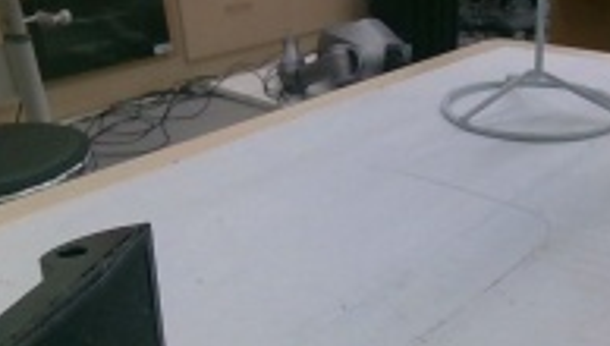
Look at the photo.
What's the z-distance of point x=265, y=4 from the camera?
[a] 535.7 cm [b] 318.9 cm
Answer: b
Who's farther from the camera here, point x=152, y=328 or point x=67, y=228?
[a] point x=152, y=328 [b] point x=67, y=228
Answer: b
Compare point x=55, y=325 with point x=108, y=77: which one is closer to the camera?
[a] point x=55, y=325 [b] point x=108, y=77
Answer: a
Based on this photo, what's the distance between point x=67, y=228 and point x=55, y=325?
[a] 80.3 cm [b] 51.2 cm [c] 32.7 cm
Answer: c
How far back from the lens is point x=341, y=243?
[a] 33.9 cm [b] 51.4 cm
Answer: a
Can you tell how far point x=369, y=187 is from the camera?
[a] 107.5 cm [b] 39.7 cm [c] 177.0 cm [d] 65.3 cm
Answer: b
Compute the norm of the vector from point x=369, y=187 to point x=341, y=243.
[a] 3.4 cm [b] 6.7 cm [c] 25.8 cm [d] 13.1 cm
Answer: b
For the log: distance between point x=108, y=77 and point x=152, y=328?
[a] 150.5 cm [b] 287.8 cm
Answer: b
